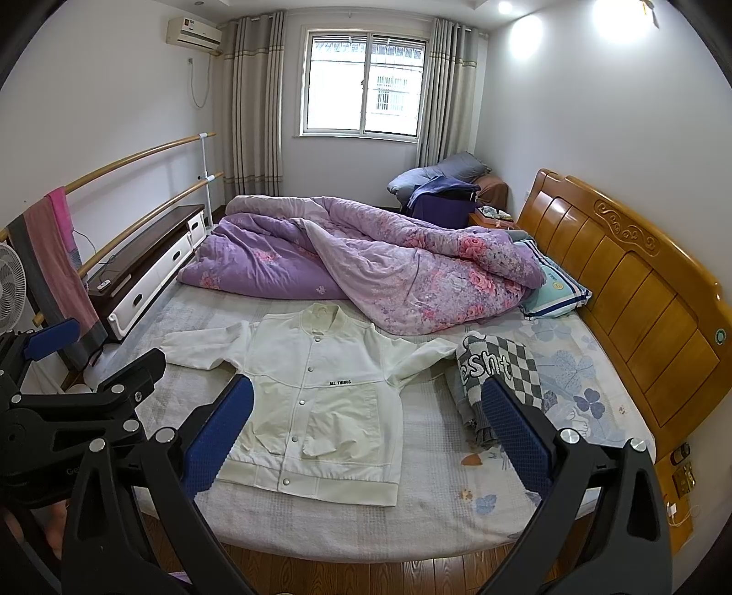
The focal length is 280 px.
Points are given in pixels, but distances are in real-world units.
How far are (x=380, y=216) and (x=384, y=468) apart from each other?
1.21 m

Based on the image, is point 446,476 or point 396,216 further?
point 396,216

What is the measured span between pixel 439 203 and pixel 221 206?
2.91 m

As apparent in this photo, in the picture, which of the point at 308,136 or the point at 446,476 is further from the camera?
the point at 308,136

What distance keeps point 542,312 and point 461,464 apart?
865 millimetres

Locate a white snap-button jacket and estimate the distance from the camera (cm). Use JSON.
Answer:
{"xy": [316, 398], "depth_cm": 79.3}

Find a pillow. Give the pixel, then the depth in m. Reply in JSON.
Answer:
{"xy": [554, 289], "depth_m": 1.198}

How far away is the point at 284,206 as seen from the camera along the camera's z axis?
1.55 m

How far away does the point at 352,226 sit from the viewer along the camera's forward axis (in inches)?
63.00

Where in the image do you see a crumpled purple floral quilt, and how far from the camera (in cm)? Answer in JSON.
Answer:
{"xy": [366, 261], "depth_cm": 117.2}

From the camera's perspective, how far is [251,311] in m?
1.08

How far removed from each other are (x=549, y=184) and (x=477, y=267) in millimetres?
1075

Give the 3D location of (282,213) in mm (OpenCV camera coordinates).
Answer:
(-482, -495, 1544)

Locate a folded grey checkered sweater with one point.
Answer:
[499,375]

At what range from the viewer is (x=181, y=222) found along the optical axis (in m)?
2.02

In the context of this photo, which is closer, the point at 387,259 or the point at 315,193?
the point at 387,259

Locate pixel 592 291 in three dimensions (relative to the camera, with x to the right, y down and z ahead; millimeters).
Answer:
(1158, -33, 1099)

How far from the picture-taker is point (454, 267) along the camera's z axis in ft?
3.77

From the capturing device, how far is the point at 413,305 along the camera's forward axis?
1.08m

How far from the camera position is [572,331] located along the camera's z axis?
1.08 meters

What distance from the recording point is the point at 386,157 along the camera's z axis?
314.5 cm
